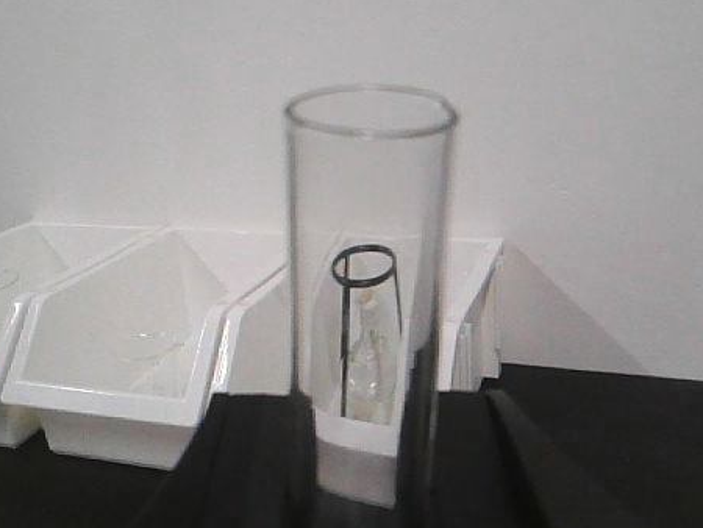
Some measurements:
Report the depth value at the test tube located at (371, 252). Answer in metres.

About 0.106 meters.

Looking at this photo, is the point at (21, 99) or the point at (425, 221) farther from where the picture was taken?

The point at (21, 99).

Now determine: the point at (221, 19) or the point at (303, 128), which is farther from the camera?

The point at (221, 19).

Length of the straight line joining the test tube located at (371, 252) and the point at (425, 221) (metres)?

About 0.009 meters.

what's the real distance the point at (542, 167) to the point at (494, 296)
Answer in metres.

About 0.107 meters.

